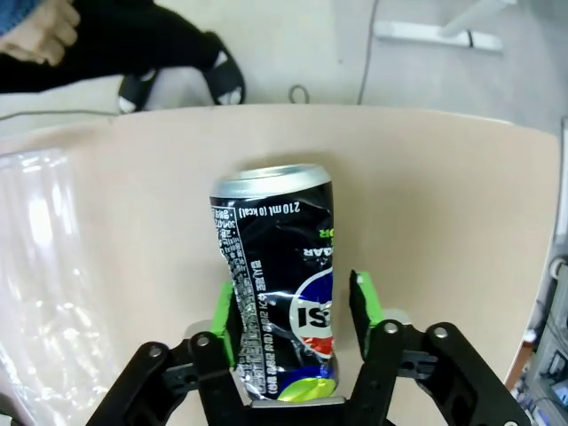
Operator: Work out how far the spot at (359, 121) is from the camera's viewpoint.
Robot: Around 13.8 cm
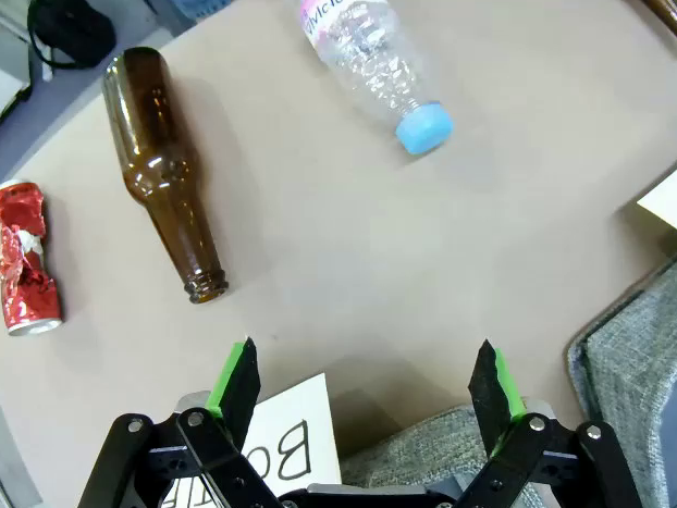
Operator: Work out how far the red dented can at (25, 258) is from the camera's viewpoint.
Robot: Around 25.2 cm
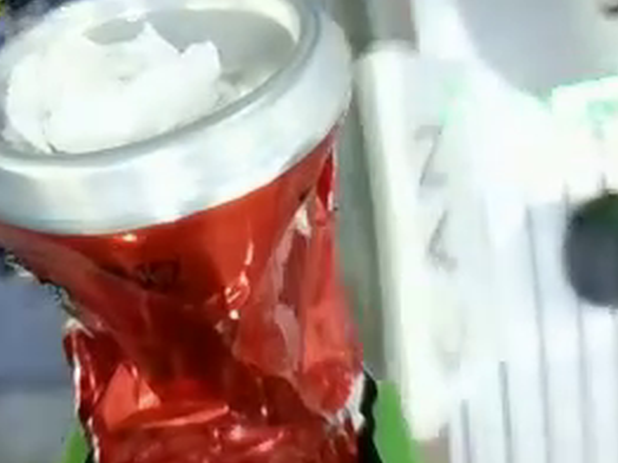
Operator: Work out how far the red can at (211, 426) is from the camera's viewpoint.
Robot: Around 12.2 cm
